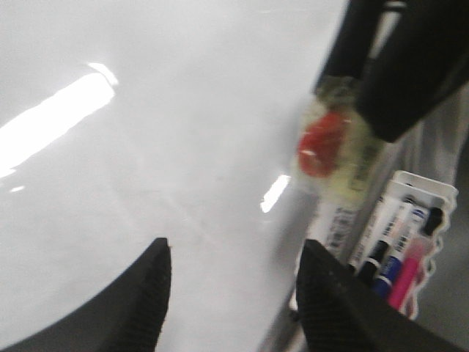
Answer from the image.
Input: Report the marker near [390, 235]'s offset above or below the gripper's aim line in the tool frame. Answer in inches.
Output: Down 6.2 inches.
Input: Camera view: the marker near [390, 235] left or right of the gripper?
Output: Right.
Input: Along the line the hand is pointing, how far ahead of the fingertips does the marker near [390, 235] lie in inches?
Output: 10.6 inches.
